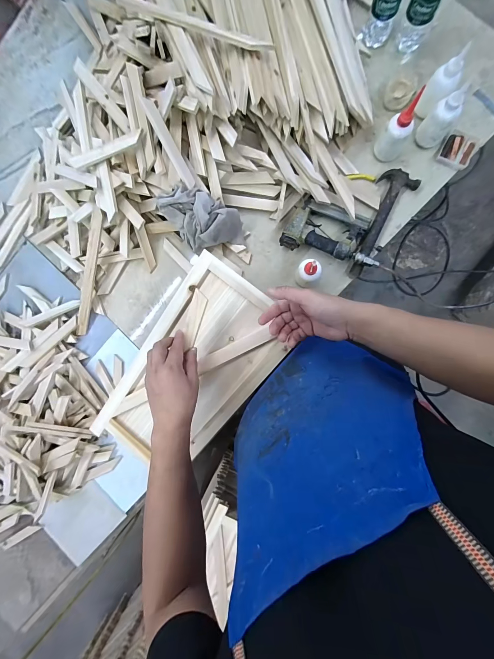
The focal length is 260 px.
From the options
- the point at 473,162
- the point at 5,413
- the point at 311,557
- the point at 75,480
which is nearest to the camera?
the point at 311,557

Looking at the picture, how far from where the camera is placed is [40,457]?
740 mm

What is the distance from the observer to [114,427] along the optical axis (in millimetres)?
555

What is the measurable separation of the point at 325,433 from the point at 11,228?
1019 mm

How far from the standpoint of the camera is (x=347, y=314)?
0.364 metres

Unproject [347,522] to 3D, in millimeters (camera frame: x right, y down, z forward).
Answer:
(79, 150, 203)

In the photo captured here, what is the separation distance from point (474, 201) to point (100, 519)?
2.022 meters

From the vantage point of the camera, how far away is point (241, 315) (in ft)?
1.697

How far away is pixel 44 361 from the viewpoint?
73.4 centimetres

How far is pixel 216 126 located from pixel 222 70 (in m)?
0.127

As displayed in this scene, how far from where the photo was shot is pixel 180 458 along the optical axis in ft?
1.260

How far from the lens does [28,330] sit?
0.750 meters

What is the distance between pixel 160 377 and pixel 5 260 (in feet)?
2.546

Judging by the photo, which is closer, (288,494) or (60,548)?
(288,494)

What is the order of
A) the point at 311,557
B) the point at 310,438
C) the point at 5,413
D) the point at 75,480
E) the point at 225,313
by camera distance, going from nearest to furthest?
the point at 311,557
the point at 310,438
the point at 225,313
the point at 5,413
the point at 75,480

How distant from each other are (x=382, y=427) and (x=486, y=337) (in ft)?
0.596

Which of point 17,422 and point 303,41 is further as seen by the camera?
point 17,422

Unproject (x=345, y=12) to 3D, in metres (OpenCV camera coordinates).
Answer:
(0.229, -0.737, 0.605)

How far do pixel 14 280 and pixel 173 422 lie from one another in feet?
2.605

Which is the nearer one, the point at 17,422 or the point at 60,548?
the point at 17,422

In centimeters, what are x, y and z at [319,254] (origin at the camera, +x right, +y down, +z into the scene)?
(18.9, -19.6, 68.1)

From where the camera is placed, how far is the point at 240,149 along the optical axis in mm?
635

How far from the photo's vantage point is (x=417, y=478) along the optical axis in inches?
7.76
